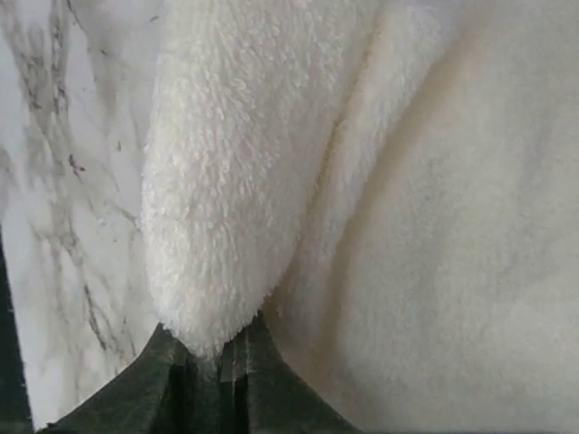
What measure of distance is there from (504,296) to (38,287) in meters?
0.22

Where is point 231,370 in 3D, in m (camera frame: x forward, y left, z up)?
(0.099, 0.010, -0.026)

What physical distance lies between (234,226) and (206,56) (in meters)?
0.03

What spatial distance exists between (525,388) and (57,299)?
0.682 feet

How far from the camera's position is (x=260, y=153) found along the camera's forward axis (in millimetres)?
117

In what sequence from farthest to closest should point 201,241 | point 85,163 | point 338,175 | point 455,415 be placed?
1. point 85,163
2. point 455,415
3. point 338,175
4. point 201,241

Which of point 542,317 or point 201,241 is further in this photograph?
point 542,317

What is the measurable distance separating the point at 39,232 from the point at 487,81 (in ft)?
0.71

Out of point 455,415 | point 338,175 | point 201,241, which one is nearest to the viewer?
point 201,241

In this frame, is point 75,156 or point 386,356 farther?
point 75,156

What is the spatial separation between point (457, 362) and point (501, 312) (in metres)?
0.02

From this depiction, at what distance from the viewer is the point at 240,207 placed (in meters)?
0.12

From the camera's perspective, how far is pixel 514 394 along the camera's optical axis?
15.0 centimetres

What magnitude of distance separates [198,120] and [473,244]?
8.3 cm

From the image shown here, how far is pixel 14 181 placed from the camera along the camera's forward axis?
302 mm

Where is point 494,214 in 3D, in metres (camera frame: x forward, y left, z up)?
(0.155, -0.051, 0.000)

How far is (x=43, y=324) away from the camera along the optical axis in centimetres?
28.1

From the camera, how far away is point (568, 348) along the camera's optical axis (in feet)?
0.47

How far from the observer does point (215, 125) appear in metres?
0.11

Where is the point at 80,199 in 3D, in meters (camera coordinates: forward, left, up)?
(0.266, 0.095, 0.008)

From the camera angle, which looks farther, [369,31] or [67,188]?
[67,188]

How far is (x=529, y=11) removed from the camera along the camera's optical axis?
15.3cm

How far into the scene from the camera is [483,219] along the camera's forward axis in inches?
6.18
